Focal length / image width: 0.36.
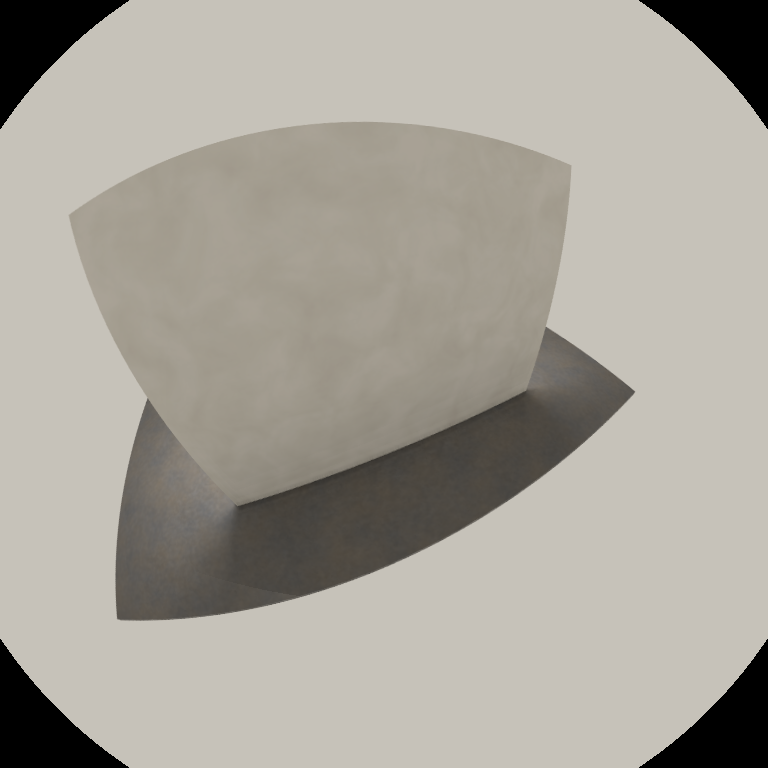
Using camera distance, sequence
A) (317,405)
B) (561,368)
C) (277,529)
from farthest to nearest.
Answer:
(561,368), (277,529), (317,405)

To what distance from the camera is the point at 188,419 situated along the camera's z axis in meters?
1.300

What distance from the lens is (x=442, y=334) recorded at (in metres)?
1.743

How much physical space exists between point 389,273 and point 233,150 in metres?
0.959

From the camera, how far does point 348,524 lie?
1.802 meters

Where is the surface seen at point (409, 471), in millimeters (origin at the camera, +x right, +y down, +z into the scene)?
(202, 695, 2124)

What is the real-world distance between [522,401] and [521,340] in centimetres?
75.4

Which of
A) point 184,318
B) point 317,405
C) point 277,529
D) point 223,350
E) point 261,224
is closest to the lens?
point 261,224

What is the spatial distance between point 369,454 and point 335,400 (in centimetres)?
69.3

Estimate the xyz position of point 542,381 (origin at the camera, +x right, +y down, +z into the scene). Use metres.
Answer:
(1.814, -0.029, 2.824)

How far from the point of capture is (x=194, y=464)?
7.216 ft

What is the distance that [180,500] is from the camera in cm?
188.6

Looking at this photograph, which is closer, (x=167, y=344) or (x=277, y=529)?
(x=167, y=344)

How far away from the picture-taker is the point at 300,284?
1186 millimetres

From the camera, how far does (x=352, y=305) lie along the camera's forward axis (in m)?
1.366

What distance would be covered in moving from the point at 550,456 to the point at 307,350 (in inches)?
84.20

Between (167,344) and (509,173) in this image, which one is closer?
(167,344)

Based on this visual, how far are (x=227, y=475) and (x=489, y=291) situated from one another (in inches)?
86.61

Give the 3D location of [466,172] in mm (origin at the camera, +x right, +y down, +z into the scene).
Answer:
(437, -1121, 1128)

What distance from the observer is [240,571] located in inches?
58.28

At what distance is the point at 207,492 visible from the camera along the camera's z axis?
1.975 metres

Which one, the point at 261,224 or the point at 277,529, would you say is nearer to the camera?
the point at 261,224

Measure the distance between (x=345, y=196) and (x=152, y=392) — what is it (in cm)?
136.7
